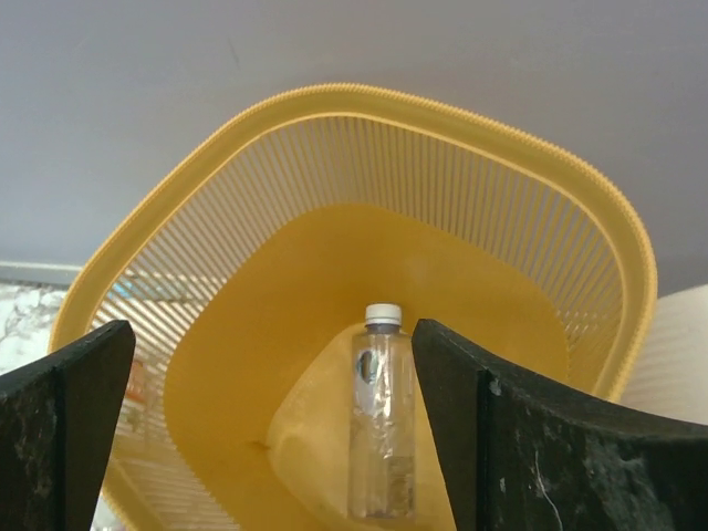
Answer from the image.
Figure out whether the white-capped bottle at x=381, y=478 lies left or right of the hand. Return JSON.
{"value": "right"}
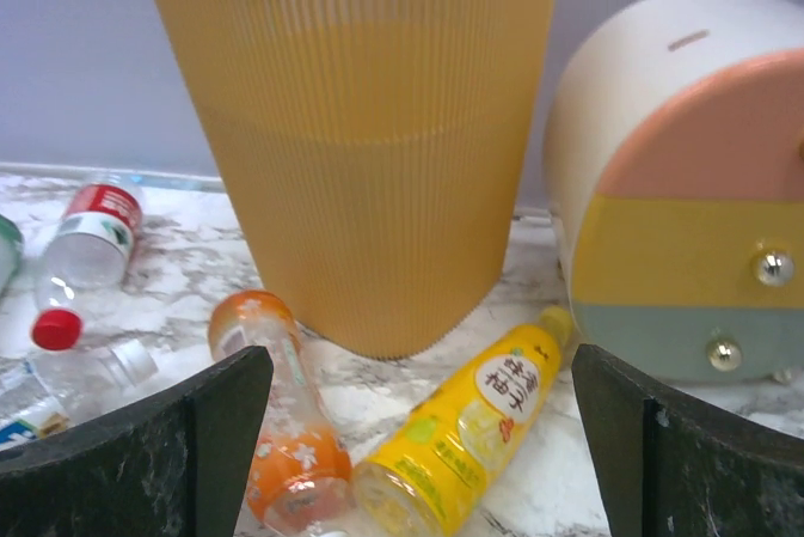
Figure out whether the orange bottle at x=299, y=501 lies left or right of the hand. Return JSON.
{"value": "left"}
